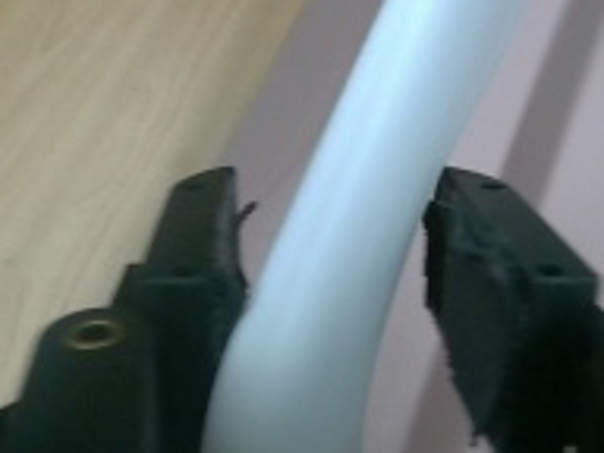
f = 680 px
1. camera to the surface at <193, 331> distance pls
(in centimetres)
Close to 8.2 cm.
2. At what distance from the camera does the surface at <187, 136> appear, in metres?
Close to 0.351 m.
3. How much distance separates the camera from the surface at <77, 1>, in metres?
0.379 m.
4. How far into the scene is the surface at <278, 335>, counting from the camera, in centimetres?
About 8.4 cm.
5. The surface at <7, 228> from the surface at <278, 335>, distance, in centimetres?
Somewhere around 28.1 cm.
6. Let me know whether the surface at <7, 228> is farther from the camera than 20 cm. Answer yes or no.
yes
